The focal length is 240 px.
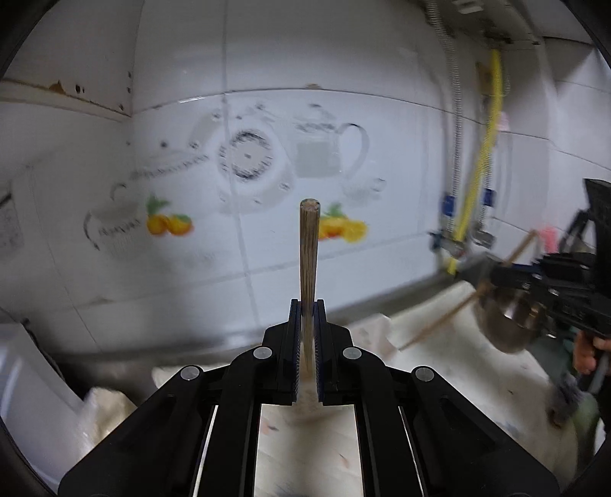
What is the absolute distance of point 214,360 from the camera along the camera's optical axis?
33.3cm

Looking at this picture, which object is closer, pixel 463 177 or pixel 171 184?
pixel 171 184

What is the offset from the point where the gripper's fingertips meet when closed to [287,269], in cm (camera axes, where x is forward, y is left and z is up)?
(22.5, 3.0, 0.1)

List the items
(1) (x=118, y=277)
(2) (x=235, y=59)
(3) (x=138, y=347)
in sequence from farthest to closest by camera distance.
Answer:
(3) (x=138, y=347), (1) (x=118, y=277), (2) (x=235, y=59)

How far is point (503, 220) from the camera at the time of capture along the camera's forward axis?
0.48m

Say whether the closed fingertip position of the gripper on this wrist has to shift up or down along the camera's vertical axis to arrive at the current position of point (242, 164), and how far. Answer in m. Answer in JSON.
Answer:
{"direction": "up", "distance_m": 0.138}

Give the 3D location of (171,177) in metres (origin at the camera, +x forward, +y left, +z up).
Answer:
(0.248, 0.169, 0.086)

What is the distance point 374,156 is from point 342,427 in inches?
17.19

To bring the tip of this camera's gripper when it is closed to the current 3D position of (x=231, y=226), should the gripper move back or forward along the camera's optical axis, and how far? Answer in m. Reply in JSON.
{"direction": "forward", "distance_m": 0.170}

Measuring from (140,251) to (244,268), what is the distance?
155 mm

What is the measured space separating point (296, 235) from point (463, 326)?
0.47 metres

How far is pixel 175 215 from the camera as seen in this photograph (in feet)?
0.88

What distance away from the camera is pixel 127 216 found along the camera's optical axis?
0.24 metres

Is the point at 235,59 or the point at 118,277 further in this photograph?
the point at 118,277

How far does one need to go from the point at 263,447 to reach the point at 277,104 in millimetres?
494

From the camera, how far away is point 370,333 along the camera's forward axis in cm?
34.8

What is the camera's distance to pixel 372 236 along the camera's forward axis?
388 millimetres

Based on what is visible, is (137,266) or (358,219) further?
(358,219)

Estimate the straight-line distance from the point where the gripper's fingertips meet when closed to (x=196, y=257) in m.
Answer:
0.23

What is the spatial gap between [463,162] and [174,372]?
677mm

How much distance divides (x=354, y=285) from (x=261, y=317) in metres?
0.17

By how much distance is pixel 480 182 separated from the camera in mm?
412

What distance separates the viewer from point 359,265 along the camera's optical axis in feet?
1.32

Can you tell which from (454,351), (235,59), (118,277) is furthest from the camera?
(454,351)

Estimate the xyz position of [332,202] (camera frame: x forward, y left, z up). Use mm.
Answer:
(339, -37, 65)

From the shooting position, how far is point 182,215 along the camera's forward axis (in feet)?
0.89

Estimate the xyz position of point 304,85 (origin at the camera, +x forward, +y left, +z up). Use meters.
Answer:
(0.258, 0.004, 0.214)
